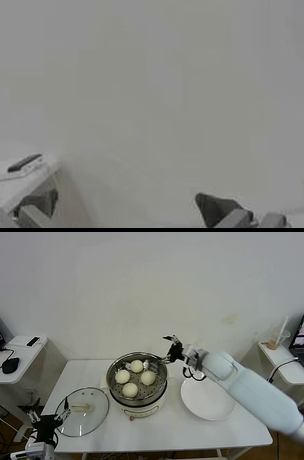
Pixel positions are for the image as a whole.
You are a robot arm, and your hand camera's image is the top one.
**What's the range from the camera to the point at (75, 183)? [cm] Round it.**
77cm

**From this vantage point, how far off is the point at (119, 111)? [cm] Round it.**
73cm

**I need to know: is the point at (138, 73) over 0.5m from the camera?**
yes

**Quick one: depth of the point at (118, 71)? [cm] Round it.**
71cm

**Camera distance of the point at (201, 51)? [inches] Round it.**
27in

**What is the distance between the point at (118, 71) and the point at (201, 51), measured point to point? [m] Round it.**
0.17m

